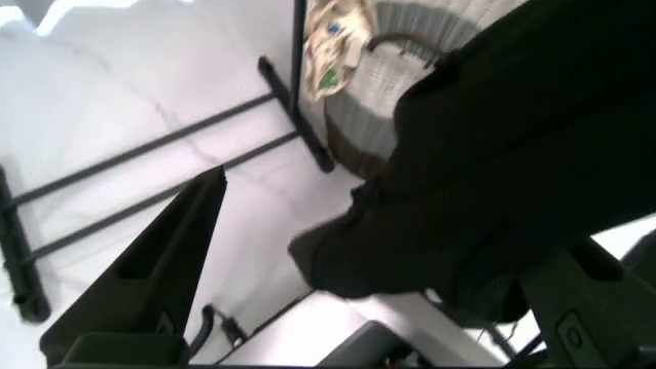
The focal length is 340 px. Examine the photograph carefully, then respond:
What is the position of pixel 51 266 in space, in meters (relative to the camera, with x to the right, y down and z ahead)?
(-0.604, 0.180, 0.718)

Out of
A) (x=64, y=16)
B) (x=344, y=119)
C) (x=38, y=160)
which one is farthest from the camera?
(x=64, y=16)

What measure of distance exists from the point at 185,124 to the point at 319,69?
20.28 inches

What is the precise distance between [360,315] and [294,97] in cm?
57.0

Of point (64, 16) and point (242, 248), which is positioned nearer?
point (242, 248)

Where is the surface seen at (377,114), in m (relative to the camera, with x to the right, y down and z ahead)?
(0.093, -0.129, 0.619)

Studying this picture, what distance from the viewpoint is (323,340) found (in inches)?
20.31

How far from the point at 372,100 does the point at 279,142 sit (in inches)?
15.32

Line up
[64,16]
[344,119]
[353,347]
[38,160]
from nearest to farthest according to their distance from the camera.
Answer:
[353,347] < [344,119] < [38,160] < [64,16]

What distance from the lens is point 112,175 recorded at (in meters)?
0.818

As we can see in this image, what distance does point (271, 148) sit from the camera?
0.908 m

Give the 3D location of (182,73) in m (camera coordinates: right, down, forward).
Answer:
(-0.423, -0.324, 0.966)

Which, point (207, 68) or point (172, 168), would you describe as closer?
point (172, 168)

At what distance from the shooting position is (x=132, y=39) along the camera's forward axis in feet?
3.219

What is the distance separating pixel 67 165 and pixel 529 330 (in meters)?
1.177

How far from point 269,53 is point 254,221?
0.543m

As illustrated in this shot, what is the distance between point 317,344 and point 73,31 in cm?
109.9

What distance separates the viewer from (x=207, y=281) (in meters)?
0.751

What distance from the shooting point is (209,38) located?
102.7 centimetres

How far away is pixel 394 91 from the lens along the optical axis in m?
0.557

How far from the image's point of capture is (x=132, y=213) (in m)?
0.784

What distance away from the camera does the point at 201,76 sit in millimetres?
972

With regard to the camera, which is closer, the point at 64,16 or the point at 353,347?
the point at 353,347
